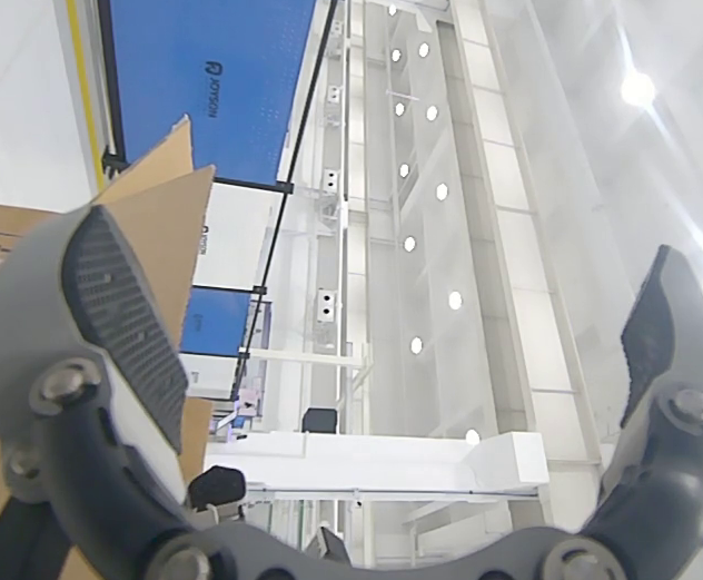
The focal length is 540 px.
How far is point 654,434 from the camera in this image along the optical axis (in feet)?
0.246

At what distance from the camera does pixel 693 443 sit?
73 mm

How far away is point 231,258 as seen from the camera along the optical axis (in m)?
4.101

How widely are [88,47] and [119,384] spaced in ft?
9.784

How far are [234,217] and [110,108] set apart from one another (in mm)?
1089

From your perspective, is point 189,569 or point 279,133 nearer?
point 189,569

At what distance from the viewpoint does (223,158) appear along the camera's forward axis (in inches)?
126.87

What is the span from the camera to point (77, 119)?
262.0cm

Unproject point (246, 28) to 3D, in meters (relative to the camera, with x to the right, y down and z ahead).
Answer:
(-0.513, -1.260, 2.457)

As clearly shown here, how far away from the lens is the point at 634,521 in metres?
0.065

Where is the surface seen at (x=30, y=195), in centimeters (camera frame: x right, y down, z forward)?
(-138.2, -40.4, 230.1)

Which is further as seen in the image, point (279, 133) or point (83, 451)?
point (279, 133)

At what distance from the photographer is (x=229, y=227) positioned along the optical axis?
3800mm

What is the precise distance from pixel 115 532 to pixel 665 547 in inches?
2.56

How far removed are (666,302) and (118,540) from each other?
0.313ft

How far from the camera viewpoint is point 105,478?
0.233 feet

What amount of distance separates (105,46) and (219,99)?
0.607 metres

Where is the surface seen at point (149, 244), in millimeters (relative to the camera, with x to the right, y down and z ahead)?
(-109, -25, 292)

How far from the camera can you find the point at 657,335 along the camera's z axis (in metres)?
0.096

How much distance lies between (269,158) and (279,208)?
0.474 metres
